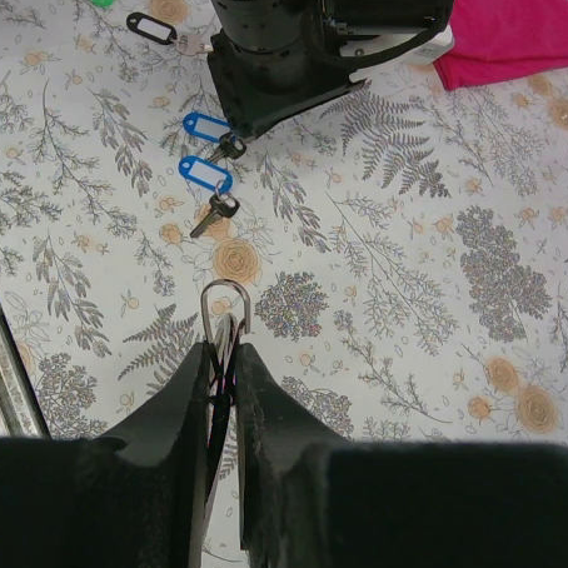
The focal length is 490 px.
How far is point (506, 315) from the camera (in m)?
0.438
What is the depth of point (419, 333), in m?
0.417
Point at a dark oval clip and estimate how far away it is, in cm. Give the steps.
Pixel: (140, 23)
Edges: (126, 18), (176, 39)
Span in the image = √((176 - 126)² + (39 - 18)²) = 54 px
Physical span ≈ 5.0 cm
Depth = focal length · physical span / span in the image = 490 · 5.0 / 54 = 45.4 cm
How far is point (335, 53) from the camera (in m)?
0.280
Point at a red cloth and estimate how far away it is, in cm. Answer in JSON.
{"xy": [516, 31], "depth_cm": 51.9}
